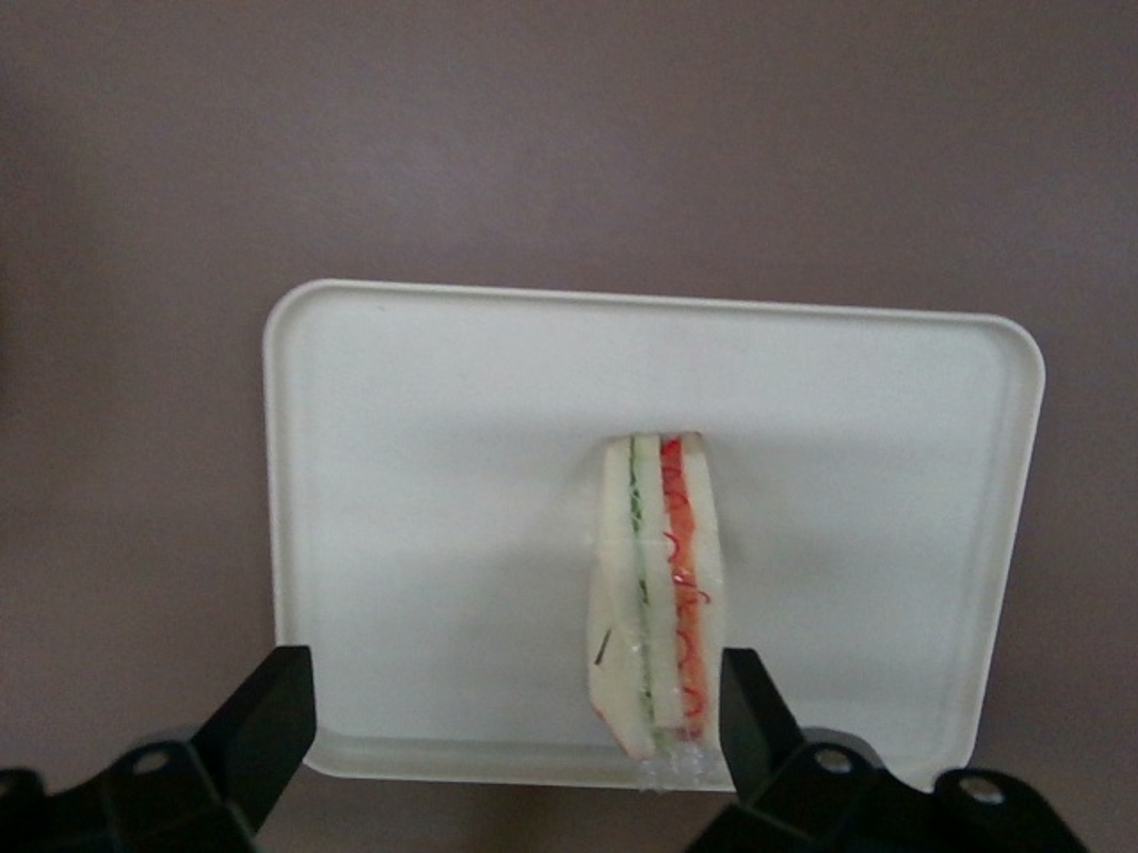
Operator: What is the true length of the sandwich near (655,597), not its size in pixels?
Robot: Around 14.8 cm.
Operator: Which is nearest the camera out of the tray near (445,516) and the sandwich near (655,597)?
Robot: The sandwich.
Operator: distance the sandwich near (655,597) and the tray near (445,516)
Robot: Around 11.9 cm.
